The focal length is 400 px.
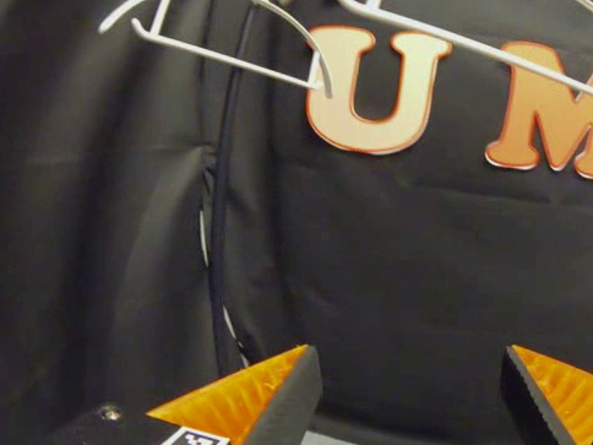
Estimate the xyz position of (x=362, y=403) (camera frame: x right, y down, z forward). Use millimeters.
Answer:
(143, 593, 1008)

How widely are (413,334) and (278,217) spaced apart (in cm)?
45.3

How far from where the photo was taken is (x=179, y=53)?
770 millimetres

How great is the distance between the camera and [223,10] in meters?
0.824

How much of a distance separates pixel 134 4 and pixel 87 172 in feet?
1.399

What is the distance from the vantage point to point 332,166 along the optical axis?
84.9 centimetres

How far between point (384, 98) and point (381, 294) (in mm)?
498

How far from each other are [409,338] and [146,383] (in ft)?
2.093

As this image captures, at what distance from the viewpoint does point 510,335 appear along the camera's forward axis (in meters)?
0.799

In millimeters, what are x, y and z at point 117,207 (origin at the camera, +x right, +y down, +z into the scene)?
(-350, -18, 700)

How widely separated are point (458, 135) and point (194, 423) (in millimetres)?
767

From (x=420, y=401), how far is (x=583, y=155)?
83.3cm

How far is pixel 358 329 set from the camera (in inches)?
36.74

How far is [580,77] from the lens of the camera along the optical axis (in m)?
0.606

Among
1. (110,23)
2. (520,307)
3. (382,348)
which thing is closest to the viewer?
(110,23)

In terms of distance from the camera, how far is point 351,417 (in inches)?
40.92

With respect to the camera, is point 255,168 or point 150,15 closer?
point 150,15

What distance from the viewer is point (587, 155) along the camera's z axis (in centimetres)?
63.3

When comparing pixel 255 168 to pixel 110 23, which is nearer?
pixel 110 23

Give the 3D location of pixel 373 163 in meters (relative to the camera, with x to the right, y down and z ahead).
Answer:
(0.162, -0.142, 0.813)

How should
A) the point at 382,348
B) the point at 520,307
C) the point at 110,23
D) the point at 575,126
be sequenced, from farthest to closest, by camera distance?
the point at 382,348 > the point at 520,307 > the point at 575,126 > the point at 110,23

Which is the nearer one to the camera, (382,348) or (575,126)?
(575,126)

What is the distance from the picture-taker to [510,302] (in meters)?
0.777
